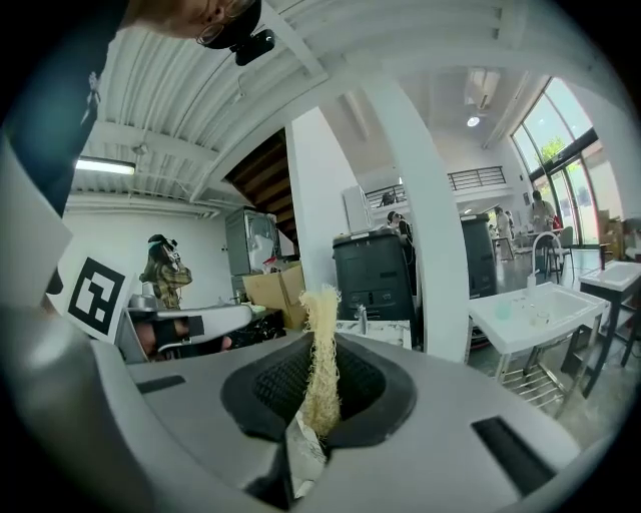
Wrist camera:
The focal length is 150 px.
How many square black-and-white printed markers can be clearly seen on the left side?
Just one.
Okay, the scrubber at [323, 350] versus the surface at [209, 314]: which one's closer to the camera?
scrubber at [323, 350]
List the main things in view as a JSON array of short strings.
["gripper", "fibrous yellowish object", "black-and-white marker", "cardboard box", "white sink", "faucet", "white pillar", "large windows", "people", "staircase"]
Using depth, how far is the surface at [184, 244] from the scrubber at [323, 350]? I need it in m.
3.67
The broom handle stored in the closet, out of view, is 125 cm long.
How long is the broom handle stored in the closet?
The broom handle is 125 cm long.
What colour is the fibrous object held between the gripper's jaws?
It is a pale yellow or straw colour.
